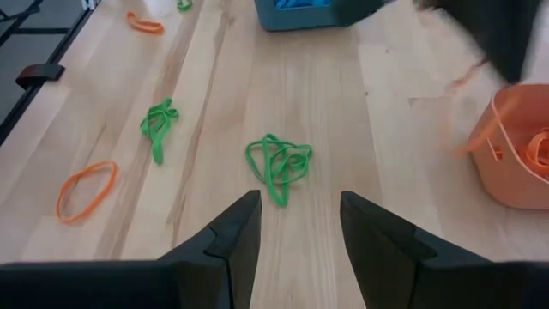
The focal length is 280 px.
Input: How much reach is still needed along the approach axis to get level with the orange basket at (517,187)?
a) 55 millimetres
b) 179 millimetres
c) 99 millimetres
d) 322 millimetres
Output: c)
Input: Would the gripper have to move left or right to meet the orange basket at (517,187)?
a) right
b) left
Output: a)
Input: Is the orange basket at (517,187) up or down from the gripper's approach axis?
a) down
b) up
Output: a)
